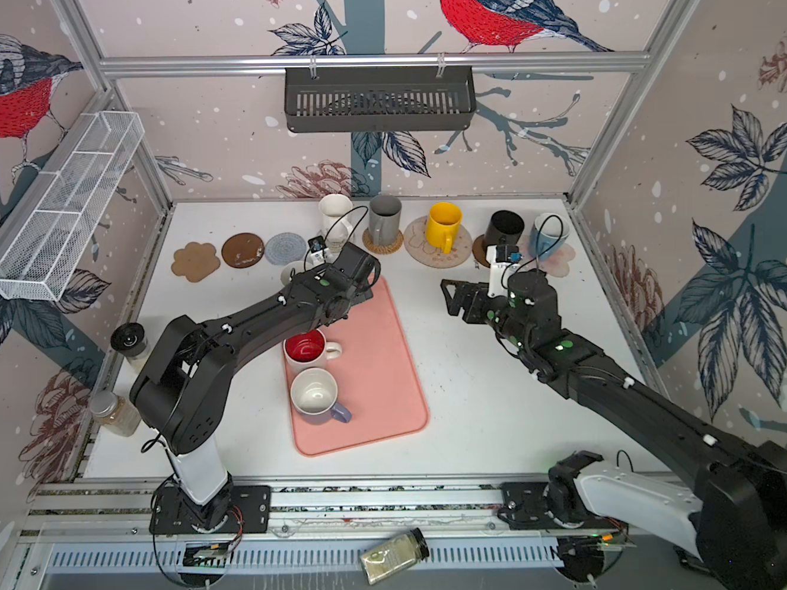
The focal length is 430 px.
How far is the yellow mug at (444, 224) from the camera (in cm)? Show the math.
Actual size ≈ 12.2 cm
Edges: (439, 247), (448, 201)
Size in pixels = √((448 − 439)² + (247 − 201)²) = 47 px
Distance = focal length × actual size / size in pixels = 430 × 12.2 / 47 = 111.6 cm
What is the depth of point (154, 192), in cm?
121.0
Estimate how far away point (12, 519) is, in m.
0.718
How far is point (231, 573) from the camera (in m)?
0.700
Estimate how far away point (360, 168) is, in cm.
120.4
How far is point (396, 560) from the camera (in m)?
0.662
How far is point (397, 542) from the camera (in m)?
0.678
